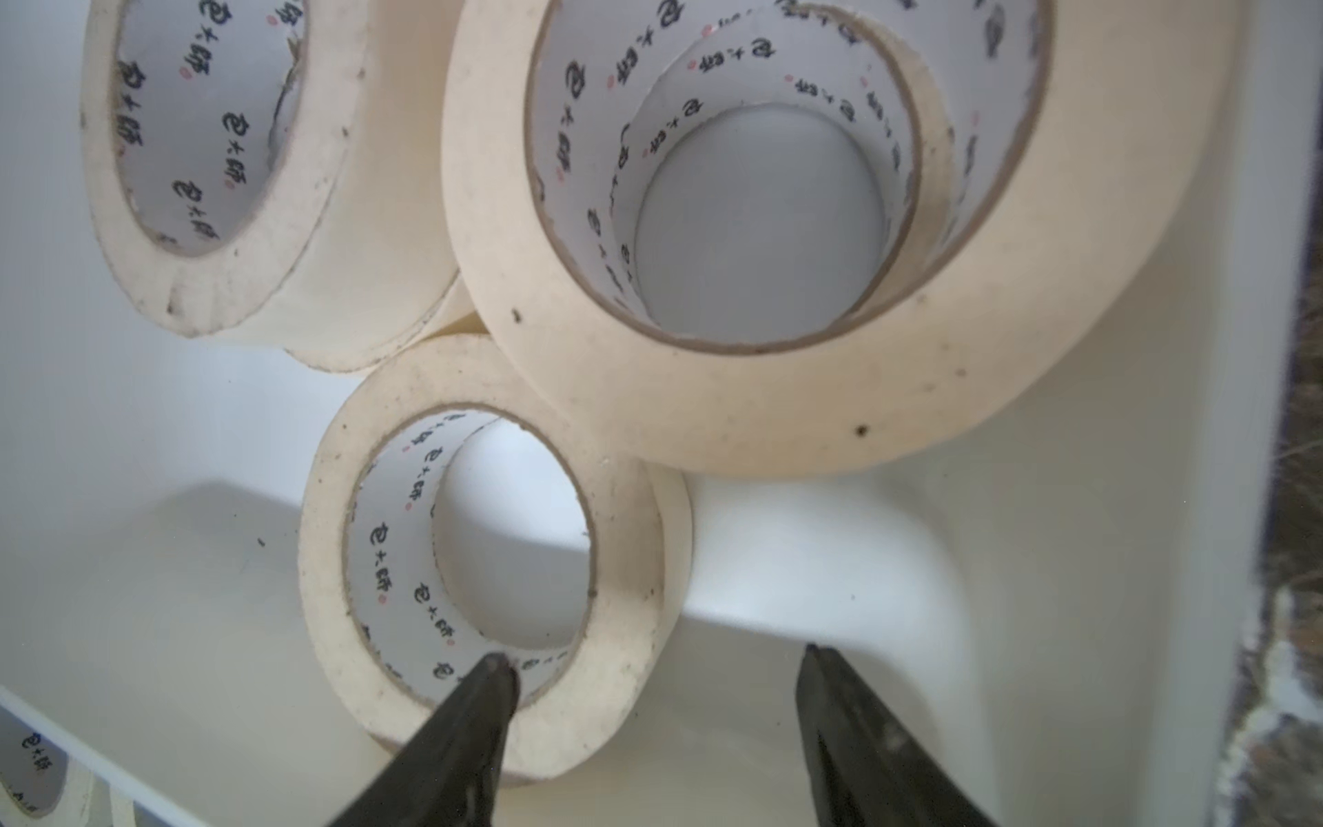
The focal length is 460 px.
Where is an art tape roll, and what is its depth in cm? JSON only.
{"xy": [1068, 96], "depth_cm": 5.9}
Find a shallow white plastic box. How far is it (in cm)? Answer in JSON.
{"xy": [135, 647], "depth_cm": 17.0}
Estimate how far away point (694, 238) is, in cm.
15.0
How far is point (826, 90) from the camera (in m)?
0.124
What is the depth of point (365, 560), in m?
0.141
